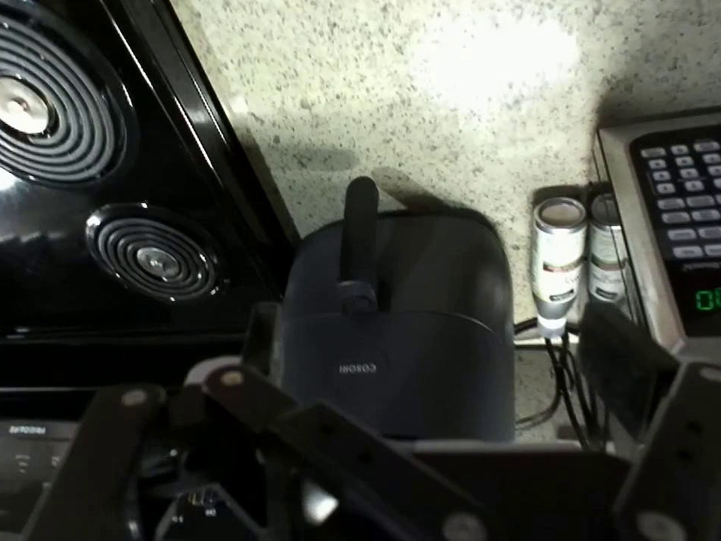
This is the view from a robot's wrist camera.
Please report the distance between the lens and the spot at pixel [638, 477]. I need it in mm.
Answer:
81 millimeters
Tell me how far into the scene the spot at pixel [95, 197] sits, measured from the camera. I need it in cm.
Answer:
59.6 centimeters
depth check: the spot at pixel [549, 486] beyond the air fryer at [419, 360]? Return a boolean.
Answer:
False
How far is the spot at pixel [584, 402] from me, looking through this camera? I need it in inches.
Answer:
25.1 inches
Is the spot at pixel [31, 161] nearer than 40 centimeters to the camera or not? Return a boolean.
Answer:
False
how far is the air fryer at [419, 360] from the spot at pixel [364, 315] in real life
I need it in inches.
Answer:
2.7 inches
